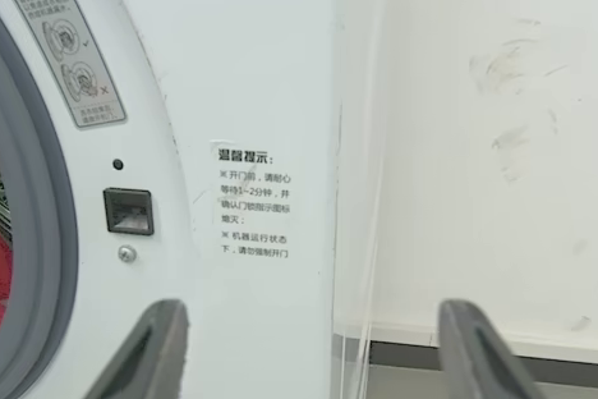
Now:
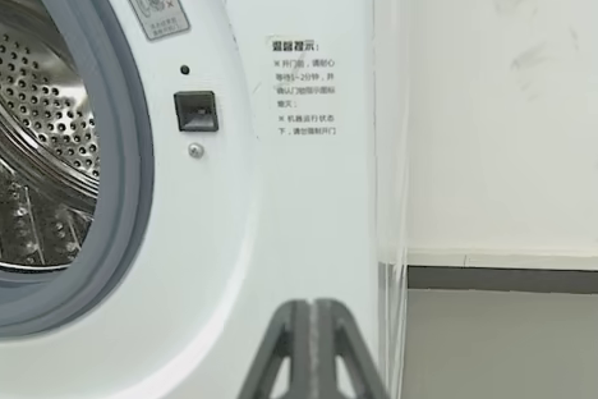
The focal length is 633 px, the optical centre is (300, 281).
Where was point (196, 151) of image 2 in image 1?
[126, 255]
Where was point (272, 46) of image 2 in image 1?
[219, 154]
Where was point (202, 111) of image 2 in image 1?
[136, 211]
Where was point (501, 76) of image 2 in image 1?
[479, 156]
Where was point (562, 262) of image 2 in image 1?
[531, 349]
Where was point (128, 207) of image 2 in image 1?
[46, 305]
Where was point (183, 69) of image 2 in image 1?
[116, 164]
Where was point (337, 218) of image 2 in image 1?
[286, 348]
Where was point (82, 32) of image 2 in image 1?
out of view
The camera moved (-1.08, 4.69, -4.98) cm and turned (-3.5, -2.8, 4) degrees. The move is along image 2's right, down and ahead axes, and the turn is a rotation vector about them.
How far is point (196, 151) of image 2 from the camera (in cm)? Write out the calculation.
In image 1: (126, 255)
Lens distortion: small
With the camera's turn undone = (126, 255) rotated by (3.5, 2.8, -4) degrees = (156, 228)
Disparity in y = 228 − 151 = 77 px
Pixels from centre = 228 − 281 = -53 px
Depth = (focal length × move down − pixels from centre × move ahead) ÷ disparity = (633 × 4.69 − (-53) × (-4.98)) ÷ 77 = (2968.77 − 263.94) ÷ 77 = 2704.83 ÷ 77 = 35.1 cm
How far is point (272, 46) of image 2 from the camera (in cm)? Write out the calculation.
In image 1: (219, 154)
Lens distortion: small
With the camera's turn undone = (219, 154) rotated by (3.5, 2.8, -4) degrees = (239, 119)
Disparity in y = 119 − 46 = 73 px
Pixels from centre = 119 − 281 = -162 px
Depth = (focal length × move down − pixels from centre × move ahead) ÷ disparity = (633 × 4.69 − (-162) × (-4.98)) ÷ 73 = (2968.77 − 806.76) ÷ 73 = 2162.01 ÷ 73 = 29.6 cm
